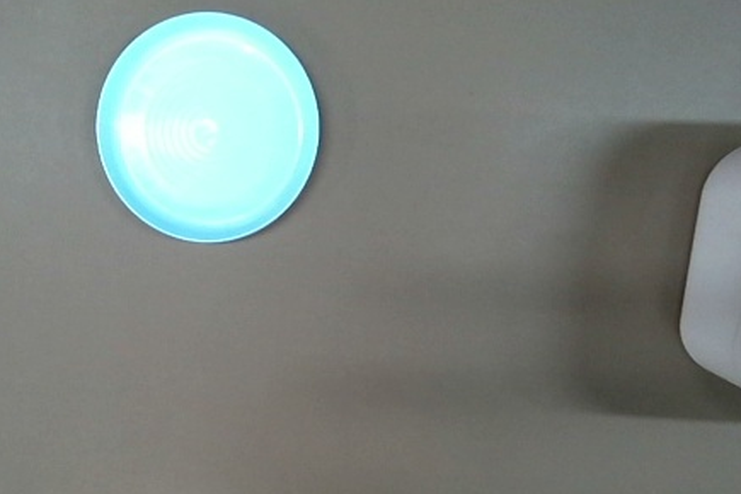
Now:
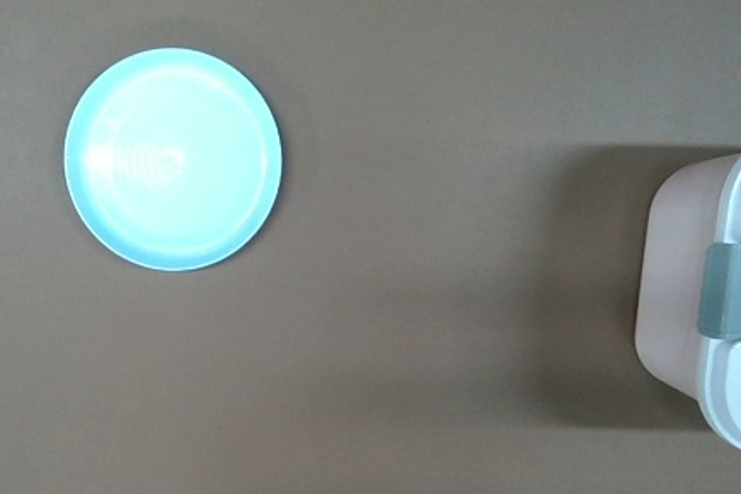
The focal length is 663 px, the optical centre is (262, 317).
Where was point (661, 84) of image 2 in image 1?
[722, 57]
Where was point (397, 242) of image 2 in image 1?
[435, 219]
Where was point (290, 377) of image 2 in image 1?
[320, 354]
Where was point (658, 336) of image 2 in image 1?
[706, 322]
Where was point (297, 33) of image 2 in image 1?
out of view
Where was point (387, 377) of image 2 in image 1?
[420, 357]
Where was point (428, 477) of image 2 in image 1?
[458, 461]
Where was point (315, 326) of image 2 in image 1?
[348, 303]
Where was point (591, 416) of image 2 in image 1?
[630, 404]
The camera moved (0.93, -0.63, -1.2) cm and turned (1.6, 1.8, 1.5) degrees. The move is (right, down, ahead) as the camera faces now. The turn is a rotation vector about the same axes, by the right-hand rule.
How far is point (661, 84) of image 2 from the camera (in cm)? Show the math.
In image 1: (722, 57)
Lens distortion: small
Without the rotation = (722, 57) rotated by (-1.6, -1.8, -1.5) degrees = (681, 72)
Disparity in x = 681 − 661 = 20 px
Pixels from centre = 681 − 262 = 419 px
Depth = (focal length × move right − pixels from centre × move ahead) / disparity = (663 × 0.93 − 419 × (-1.2)) / 20 = (616.59 − (-502.8)) / 20 = 1119.39 / 20 = 56.0 cm
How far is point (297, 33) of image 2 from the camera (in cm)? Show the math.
In image 1: out of view, so can't triangulate
Depth by eye ≈ 56.2 cm
